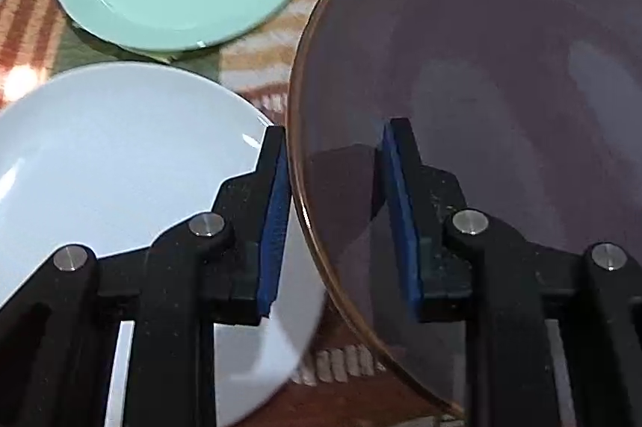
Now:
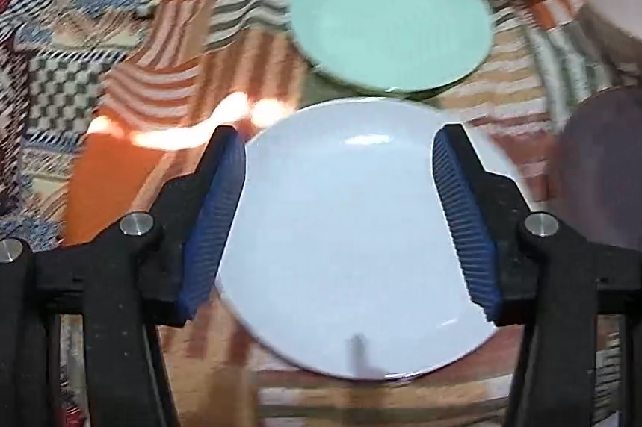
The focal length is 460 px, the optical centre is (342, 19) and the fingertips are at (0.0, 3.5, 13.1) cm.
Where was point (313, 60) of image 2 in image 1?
[71, 13]
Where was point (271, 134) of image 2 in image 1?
[6, 116]
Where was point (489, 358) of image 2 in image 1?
out of view
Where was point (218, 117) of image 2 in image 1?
out of view
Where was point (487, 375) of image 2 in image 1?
out of view
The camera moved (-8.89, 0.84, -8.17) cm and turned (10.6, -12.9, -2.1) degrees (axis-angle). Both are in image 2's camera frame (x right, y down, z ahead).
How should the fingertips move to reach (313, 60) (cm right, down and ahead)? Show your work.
Same point in image 1: (71, 13)
Lens distortion: too large to triangulate
Depth by eye ≈ 36.3 cm
Right of the camera = (x − centre x) × depth / focal length = (313 − 342) × 36.3 / 460 = -2.3 cm
Down from the camera = (y − centre y) × depth / focal length = (60 − 19) × 36.3 / 460 = 3.2 cm
From the fingertips = (right, down, depth) − fingertips = (-2.3, 3.2, 36.3) − (0.0, 3.5, 13.1) = (-2.3, -0.3, 23.2) cm
Between the fingers? no
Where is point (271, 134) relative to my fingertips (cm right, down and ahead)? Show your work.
Same point in image 1: (6, 116)
Lens distortion: too large to triangulate
Depth by eye ≈ 30.2 cm
Right of the camera ≈ -4.8 cm
Down from the camera ≈ 7.8 cm
From the fingertips = (right, down, depth) − fingertips = (-4.8, 7.8, 30.2) − (0.0, 3.5, 13.1) = (-4.8, 4.3, 17.1) cm
Between the fingers? no
